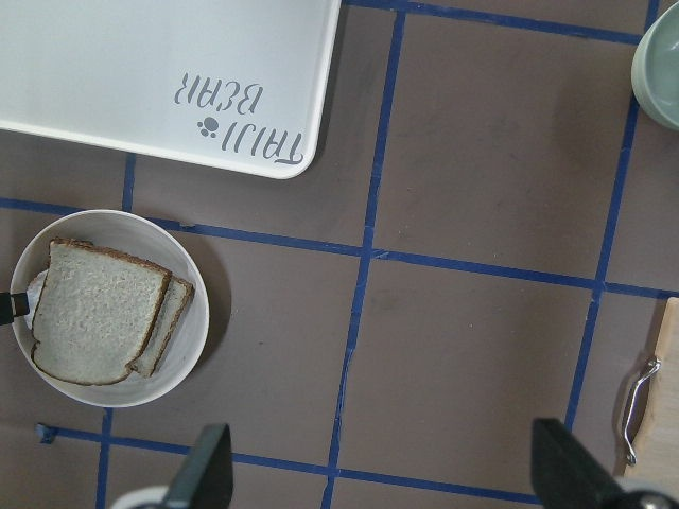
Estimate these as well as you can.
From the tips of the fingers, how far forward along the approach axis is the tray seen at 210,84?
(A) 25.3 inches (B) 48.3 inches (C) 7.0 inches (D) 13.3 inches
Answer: (D) 13.3 inches
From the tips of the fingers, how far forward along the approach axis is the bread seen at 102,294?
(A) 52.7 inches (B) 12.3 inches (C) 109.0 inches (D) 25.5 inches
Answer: (B) 12.3 inches
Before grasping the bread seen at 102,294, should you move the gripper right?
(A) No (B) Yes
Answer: (A) No
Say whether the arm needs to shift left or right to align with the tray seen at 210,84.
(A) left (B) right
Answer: (A) left
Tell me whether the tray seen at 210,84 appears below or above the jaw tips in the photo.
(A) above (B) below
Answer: (A) above
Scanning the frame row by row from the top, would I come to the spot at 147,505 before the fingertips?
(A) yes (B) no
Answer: (B) no
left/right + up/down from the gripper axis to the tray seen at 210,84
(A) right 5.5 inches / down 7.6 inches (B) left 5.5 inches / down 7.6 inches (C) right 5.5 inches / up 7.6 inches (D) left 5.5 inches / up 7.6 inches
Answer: (D) left 5.5 inches / up 7.6 inches
